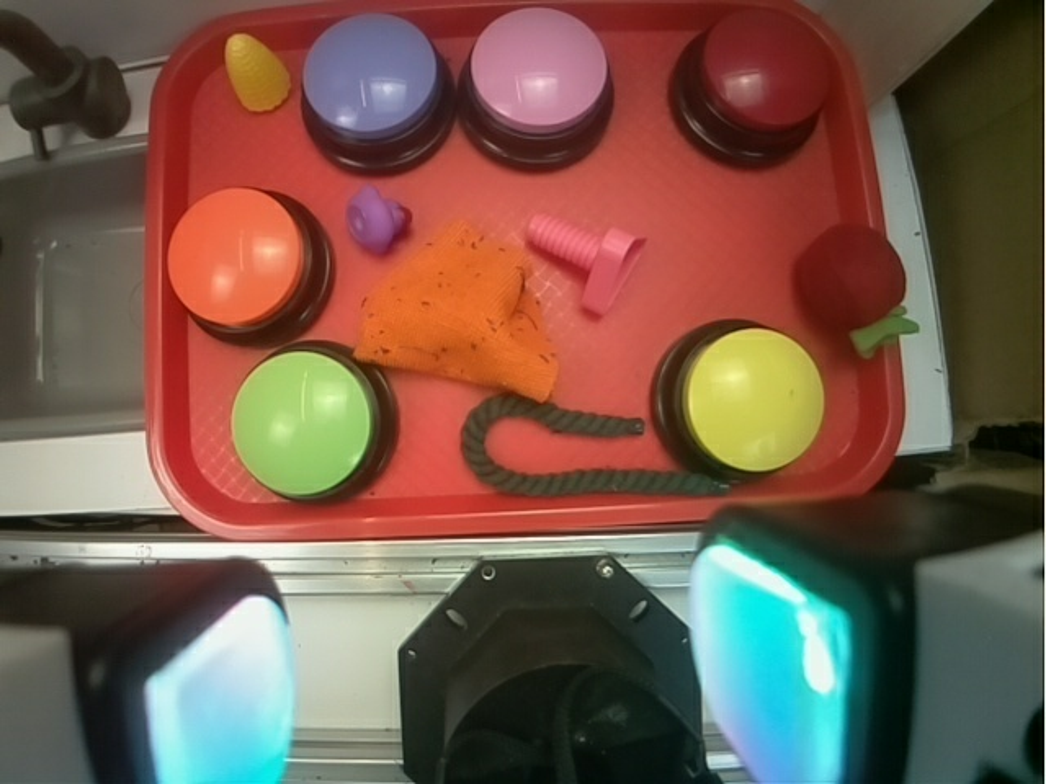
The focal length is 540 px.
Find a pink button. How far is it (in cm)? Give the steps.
Location: (540, 61)
Edge pixels: (471, 71), (607, 71)
Apparent size = 607 - 471 = 136 px
Actual size ≈ 7.2 cm
Depth = focal length * actual size / apparent size = 540 * 7.2 / 136 = 28.6 cm
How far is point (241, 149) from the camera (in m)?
0.305
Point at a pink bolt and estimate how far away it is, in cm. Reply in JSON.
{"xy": [608, 257], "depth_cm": 27.2}
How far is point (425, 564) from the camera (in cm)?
28.7
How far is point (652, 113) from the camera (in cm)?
30.7
